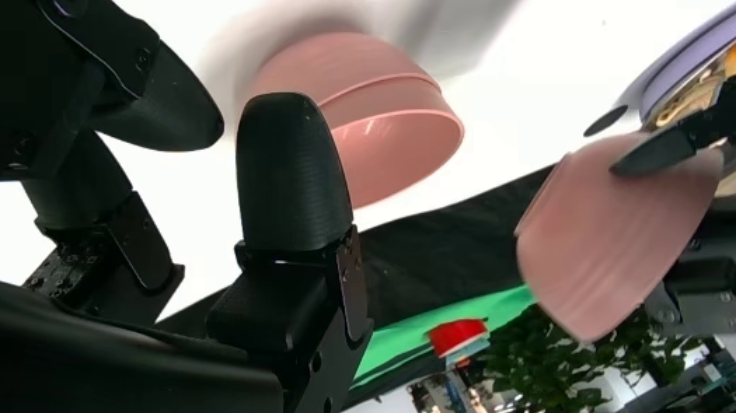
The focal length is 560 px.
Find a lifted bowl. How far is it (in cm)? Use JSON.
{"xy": [617, 240], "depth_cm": 26.6}
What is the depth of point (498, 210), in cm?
95.6
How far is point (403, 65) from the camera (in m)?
0.276
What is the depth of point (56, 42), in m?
0.077
